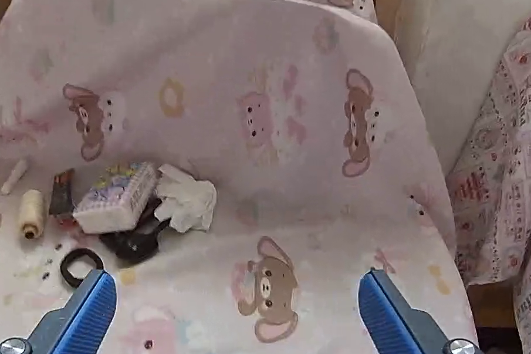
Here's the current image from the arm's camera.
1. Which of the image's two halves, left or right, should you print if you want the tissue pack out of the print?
Right
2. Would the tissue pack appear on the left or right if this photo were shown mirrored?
Right
